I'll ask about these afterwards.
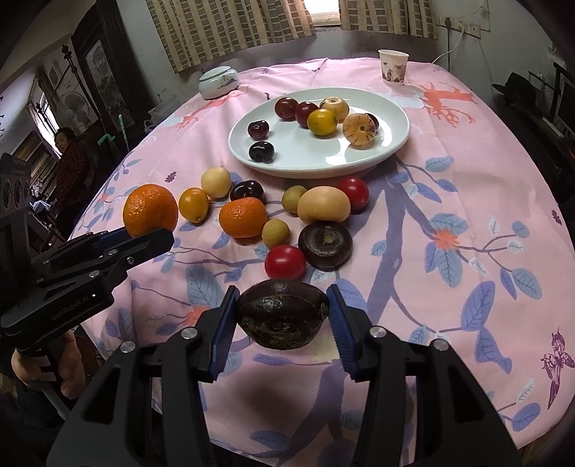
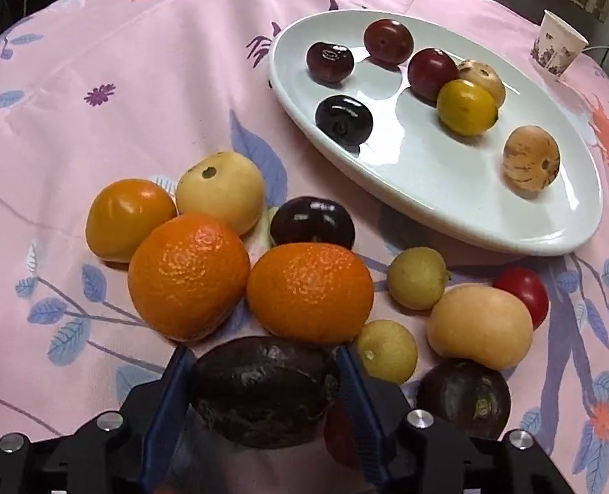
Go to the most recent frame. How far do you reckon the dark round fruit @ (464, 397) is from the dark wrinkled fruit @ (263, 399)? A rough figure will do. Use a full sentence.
Measured in 3D, the distance from the dark round fruit @ (464, 397) to the dark wrinkled fruit @ (263, 399) is 8 cm.
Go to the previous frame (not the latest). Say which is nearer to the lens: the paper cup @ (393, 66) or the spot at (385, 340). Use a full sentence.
Looking at the paper cup @ (393, 66) and the spot at (385, 340), the camera sits closer to the spot at (385, 340).
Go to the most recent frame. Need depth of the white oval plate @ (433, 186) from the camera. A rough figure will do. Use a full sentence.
Looking through the camera, the white oval plate @ (433, 186) is about 19 cm away.
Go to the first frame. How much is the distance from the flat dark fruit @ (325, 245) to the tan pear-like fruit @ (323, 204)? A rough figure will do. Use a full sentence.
A string stretched from the flat dark fruit @ (325, 245) to the tan pear-like fruit @ (323, 204) would measure 3 cm.
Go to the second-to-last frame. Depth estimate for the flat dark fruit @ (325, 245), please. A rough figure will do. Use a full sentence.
The flat dark fruit @ (325, 245) appears at a camera distance of 17 cm.
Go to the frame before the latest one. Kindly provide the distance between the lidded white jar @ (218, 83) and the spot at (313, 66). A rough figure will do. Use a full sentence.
The lidded white jar @ (218, 83) and the spot at (313, 66) sit about 30 cm from each other.
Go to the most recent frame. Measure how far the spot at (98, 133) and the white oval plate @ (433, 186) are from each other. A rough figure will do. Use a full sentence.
The straight-line distance between the spot at (98, 133) and the white oval plate @ (433, 186) is 21 cm.
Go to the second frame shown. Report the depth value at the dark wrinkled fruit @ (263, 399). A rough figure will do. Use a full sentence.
The dark wrinkled fruit @ (263, 399) appears at a camera distance of 10 cm.
